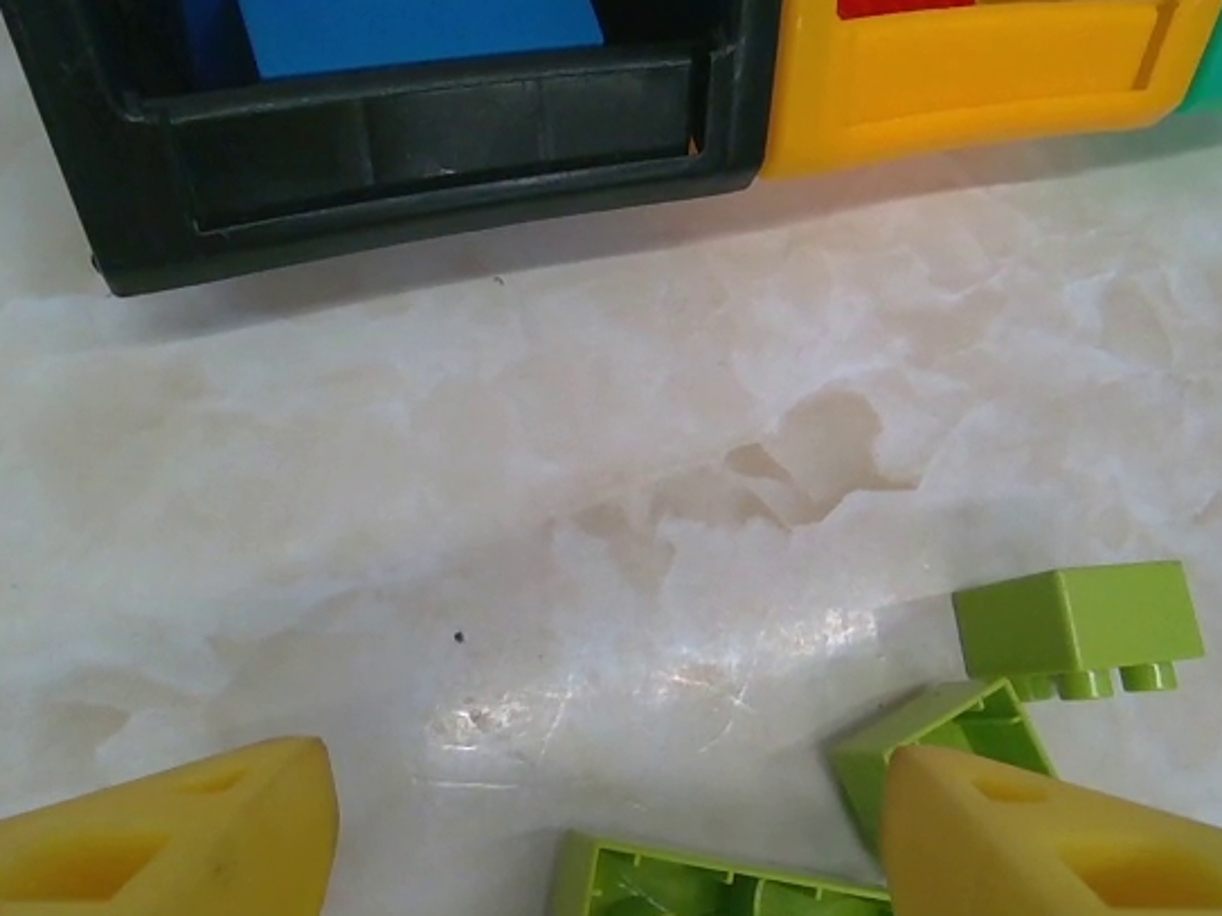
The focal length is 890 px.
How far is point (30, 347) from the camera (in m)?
0.158
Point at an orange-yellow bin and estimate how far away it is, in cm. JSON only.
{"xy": [1083, 34], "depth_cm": 19.4}
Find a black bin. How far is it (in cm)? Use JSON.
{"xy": [219, 185], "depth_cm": 13.6}
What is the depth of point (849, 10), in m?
0.203
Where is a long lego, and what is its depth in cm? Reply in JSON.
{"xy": [1063, 626], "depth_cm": 16.5}
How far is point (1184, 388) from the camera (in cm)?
23.3
